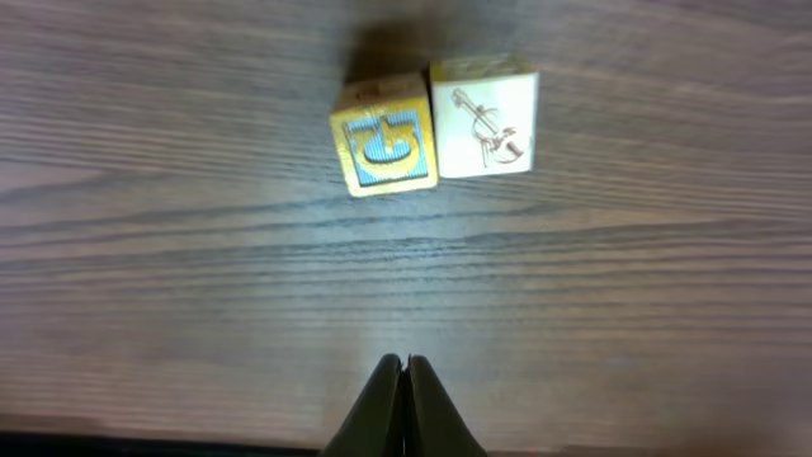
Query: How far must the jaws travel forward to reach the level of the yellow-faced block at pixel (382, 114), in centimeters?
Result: It's 5.0 cm.
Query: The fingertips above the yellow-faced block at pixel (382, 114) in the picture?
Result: No.
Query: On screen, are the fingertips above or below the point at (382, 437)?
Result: The fingertips appear above the point at (382, 437) in the frame.
